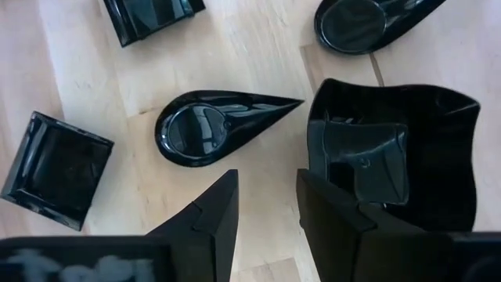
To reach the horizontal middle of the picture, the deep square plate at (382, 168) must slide left.
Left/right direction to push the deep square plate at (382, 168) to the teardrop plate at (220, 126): left.
